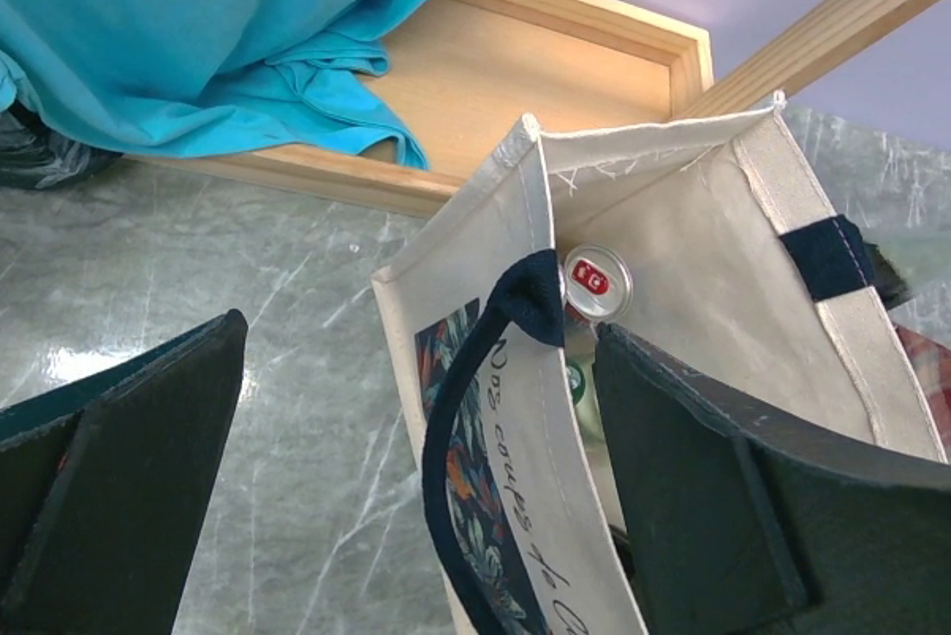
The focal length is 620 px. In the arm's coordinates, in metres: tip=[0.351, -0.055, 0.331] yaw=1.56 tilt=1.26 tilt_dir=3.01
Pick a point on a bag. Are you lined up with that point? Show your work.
Bag: pixel (746, 263)
Where the gripper would land if lowered vertically: (281, 432)
Gap right in the image ≈ 0.215 m
Gap up in the image ≈ 0.079 m
Image right, in the arm's axes = (cos(yaw), sin(yaw)) = (cos(1.56), sin(1.56)) = (0.011, 1.000)
Image up, in the arm's axes = (-sin(yaw), cos(yaw)) = (-1.000, 0.011)
Move = gap right × image right + gap up × image up = 0.215 × (0.011, 1.000) + 0.079 × (-1.000, 0.011) = (-0.077, 0.216) m
Goal = tip + move = (0.351, -0.055) + (-0.077, 0.216) = (0.274, 0.161) m
Distance to move = √((-0.077)² + 0.216²) = 0.229 m
Lined up (within 0.02 m)? 0.229 ≥ 0.02, so no
